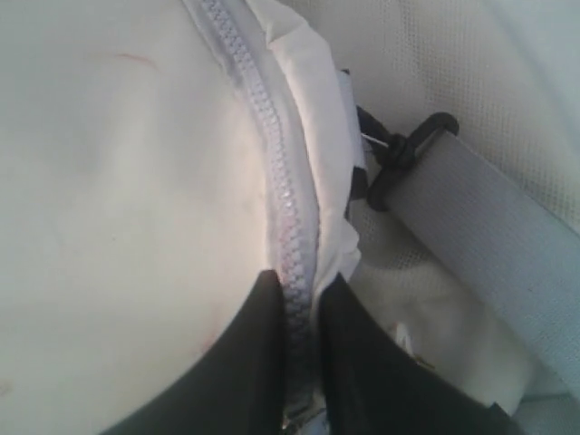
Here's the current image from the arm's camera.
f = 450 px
In this image, the depth of the spot at x=385, y=32 is roughly 21.2 cm.
The camera sees the spot at x=284, y=414 at a depth of 10.5 cm.
Measured from the camera, the spot at x=467, y=313 is 18.3 cm away.
The estimated depth of the spot at x=425, y=263 from the camera is 18.8 cm.
The segment joining the spot at x=379, y=302 and the spot at x=425, y=263 has a length of 2.6 cm.
As the crow flies, the spot at x=467, y=313 to the spot at x=501, y=158 is 6.9 cm.
